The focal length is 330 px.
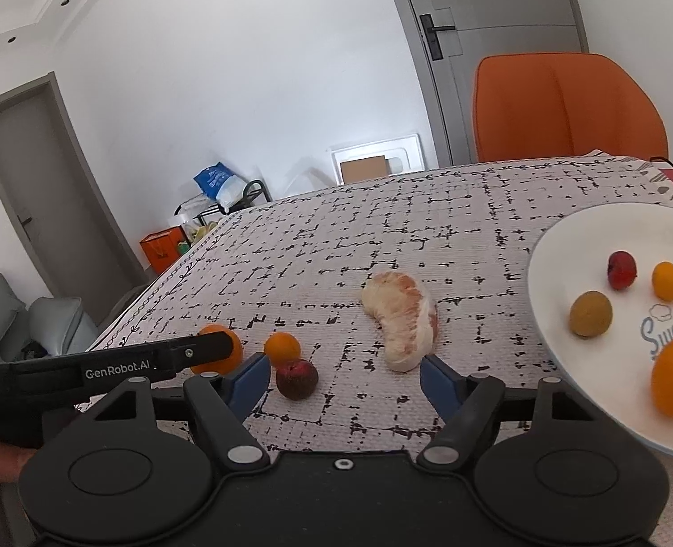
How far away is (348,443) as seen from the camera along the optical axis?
15.7 cm

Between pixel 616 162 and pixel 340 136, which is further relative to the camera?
pixel 340 136

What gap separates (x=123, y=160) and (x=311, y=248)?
8.269ft

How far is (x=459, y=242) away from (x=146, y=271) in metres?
2.793

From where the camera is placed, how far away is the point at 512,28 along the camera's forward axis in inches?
41.32

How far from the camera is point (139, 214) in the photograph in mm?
2351

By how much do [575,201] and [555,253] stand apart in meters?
0.148

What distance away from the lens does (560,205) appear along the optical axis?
10.51 inches

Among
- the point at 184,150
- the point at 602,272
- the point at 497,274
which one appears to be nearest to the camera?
the point at 602,272

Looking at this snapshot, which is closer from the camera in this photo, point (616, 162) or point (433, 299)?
point (433, 299)

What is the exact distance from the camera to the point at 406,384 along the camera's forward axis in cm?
17.8

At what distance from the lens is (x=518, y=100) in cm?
52.4

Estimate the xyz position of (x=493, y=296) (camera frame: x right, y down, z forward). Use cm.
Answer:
(10.6, 1.5, 20.8)

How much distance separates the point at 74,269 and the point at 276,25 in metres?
2.153

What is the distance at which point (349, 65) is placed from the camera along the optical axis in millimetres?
1409

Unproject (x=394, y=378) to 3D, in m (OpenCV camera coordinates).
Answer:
(0.033, 0.060, 0.184)

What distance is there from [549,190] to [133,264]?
2820 mm

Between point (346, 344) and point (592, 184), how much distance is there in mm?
313

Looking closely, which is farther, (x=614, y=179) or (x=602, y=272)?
(x=614, y=179)

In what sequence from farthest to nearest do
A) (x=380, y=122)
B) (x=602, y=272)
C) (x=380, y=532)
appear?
(x=380, y=122) → (x=602, y=272) → (x=380, y=532)

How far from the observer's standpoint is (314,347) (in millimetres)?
227

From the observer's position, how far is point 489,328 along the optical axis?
0.188 metres

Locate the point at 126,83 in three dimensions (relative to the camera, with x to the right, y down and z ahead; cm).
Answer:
(-147.1, -133.0, 170.0)
